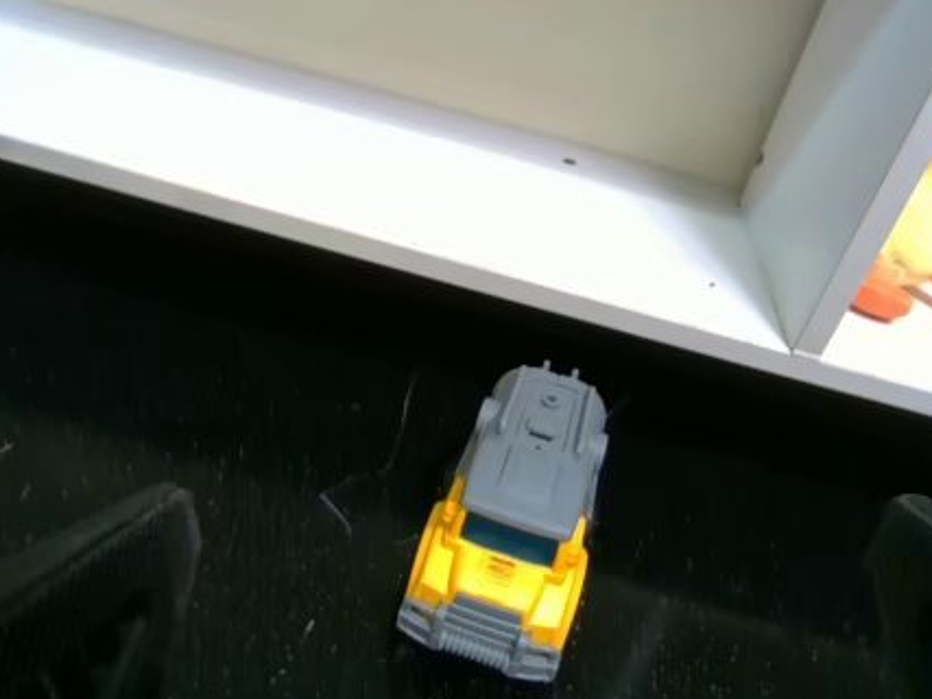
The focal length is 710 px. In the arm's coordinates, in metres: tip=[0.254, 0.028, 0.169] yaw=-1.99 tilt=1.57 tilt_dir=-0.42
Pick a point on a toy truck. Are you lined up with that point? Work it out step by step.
Toy truck: at (514, 518)
Spot straight below the gripper: below the image
Error right in the image ≈ 0.018 m
Error up in the image ≈ 0.101 m
Image right, in the arm's axes = (cos(yaw), sin(yaw)) = (cos(-1.99), sin(-1.99)) = (-0.407, -0.913)
Image up, in the arm's axes = (-sin(yaw), cos(yaw)) = (0.913, -0.407)
Move = error right * image right + error up * image up = 0.018 * (-0.407, -0.913) + 0.101 * (0.913, -0.407) = (0.085, -0.058) m
Target = tip + move = (0.254, 0.028) + (0.085, -0.058) = (0.339, -0.030) m
Length of the move = sqrt(0.085^2 + (-0.058)^2) = 0.103 m
Lined up (within 0.02 m)? 0.103 >= 0.02, so no
